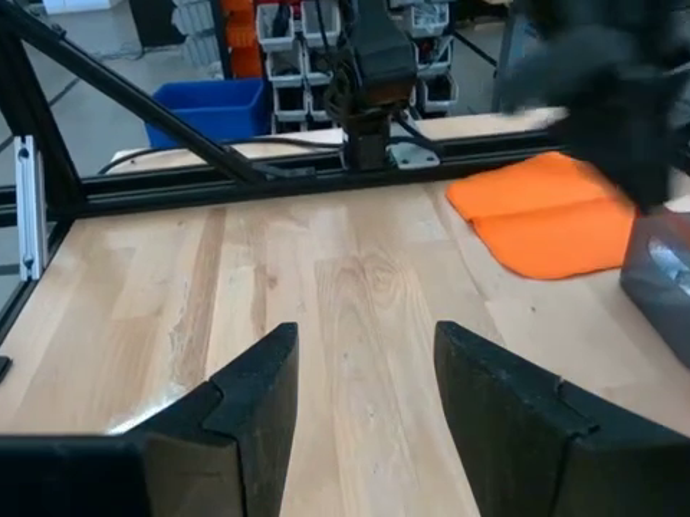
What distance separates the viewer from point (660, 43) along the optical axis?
265mm

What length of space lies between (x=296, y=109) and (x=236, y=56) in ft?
1.83

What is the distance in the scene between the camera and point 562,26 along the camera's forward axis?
0.875 feet

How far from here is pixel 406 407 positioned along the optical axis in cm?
33.0

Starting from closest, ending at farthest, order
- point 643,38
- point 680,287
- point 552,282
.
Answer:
point 643,38 < point 680,287 < point 552,282

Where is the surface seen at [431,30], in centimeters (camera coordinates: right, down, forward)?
(36.2, -95.7, 197.1)

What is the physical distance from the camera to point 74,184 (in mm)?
522

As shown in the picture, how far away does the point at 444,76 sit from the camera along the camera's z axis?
213.0 cm

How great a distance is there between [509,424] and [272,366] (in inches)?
1.53

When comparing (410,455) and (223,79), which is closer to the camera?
(410,455)

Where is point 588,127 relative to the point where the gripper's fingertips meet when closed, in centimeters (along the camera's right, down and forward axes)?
(13.1, -9.2, 15.7)

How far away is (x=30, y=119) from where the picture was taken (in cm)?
46.6

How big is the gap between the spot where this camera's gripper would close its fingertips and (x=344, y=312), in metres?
0.30

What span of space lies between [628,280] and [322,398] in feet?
0.91

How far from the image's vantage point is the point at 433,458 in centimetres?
30.0

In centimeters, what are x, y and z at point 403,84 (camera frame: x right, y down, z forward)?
(5.9, -18.0, 48.4)

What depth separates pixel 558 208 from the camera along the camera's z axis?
503 millimetres

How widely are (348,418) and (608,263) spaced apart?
11.25 inches

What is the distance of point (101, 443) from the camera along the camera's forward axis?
34 millimetres

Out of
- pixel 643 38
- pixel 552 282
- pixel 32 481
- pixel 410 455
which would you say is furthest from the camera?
pixel 552 282

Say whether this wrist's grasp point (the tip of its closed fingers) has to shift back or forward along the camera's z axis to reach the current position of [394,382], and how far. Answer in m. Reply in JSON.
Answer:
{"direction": "forward", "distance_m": 0.237}

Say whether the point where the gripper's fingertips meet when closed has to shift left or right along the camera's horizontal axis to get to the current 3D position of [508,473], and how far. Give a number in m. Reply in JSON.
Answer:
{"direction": "right", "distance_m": 0.021}

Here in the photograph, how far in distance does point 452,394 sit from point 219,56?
263.3 cm

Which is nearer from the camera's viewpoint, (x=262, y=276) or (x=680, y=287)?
(x=680, y=287)

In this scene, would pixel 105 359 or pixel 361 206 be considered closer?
pixel 105 359

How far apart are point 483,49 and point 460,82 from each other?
64.9cm

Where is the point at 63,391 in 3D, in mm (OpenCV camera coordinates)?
(-219, 103, 348)
